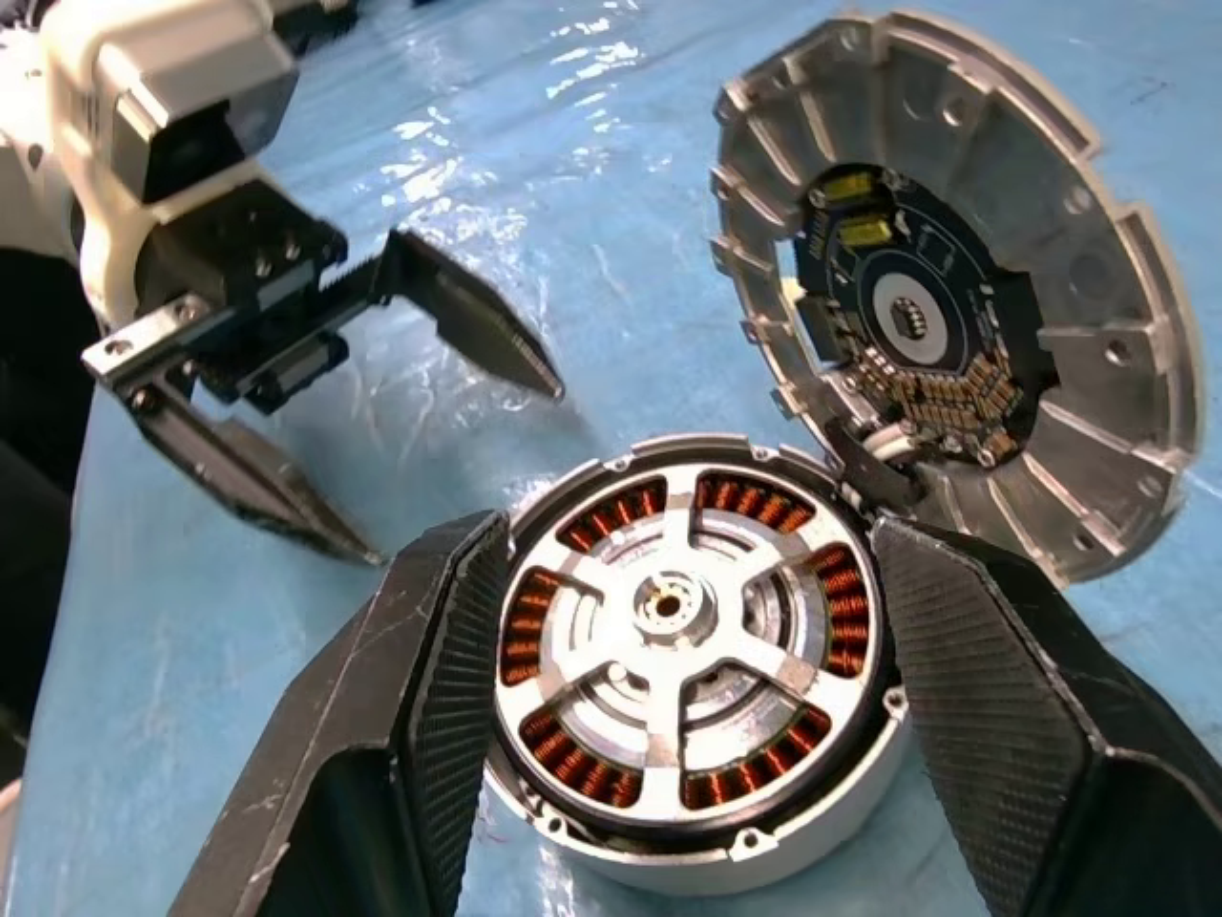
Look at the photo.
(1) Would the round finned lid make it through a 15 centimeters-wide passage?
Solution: yes
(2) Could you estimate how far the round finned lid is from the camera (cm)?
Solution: around 11.0 centimeters
